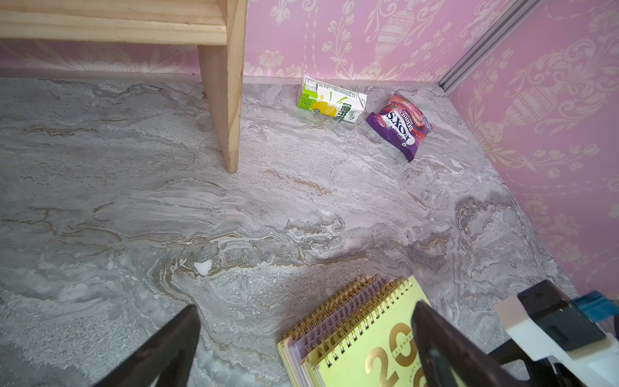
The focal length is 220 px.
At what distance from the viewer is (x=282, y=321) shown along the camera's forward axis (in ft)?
0.94

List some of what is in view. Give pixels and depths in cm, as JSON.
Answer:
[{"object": "green-white carton", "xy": [329, 104], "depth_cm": 43.4}, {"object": "calendars", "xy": [359, 354], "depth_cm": 20.9}, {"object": "purple snack packet", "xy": [399, 125], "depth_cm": 47.6}]

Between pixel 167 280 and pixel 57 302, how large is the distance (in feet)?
0.33

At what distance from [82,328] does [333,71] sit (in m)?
0.60

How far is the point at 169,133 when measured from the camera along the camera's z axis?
1.132 feet

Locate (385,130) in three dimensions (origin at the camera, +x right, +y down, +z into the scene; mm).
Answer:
(174, -124, 482)

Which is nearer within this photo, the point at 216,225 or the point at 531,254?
the point at 216,225

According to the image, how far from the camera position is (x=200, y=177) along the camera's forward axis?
33.1cm

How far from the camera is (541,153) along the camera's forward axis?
1.833 feet

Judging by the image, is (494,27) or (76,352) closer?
(76,352)

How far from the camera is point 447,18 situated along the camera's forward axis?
0.51m

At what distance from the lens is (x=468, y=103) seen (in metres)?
0.69

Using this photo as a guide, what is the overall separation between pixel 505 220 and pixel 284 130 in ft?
1.78

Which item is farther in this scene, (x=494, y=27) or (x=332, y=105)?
(x=494, y=27)

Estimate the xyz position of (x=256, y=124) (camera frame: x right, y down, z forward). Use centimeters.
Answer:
(-9.4, -11.4, 40.4)

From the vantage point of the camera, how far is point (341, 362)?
0.656 feet

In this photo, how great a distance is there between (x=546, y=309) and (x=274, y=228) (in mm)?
287

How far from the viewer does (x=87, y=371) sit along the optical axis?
0.22 meters
